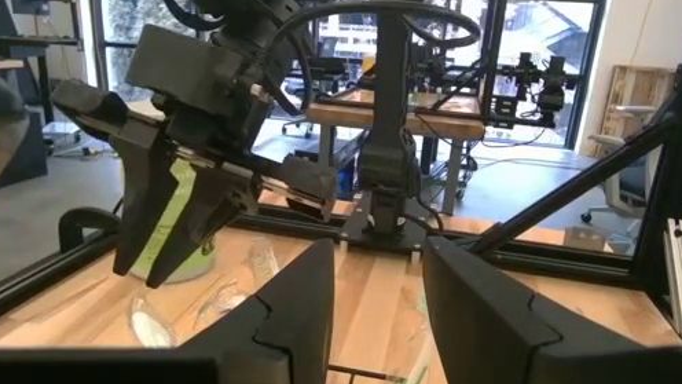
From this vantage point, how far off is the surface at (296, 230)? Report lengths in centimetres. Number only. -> 71.0
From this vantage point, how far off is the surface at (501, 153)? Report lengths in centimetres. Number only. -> 421.5
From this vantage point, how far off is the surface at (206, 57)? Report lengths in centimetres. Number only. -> 22.4
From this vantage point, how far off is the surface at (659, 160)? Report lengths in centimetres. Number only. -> 56.4
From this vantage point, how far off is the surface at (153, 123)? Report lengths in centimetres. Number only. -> 26.6
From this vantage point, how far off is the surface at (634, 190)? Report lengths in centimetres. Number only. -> 224.4
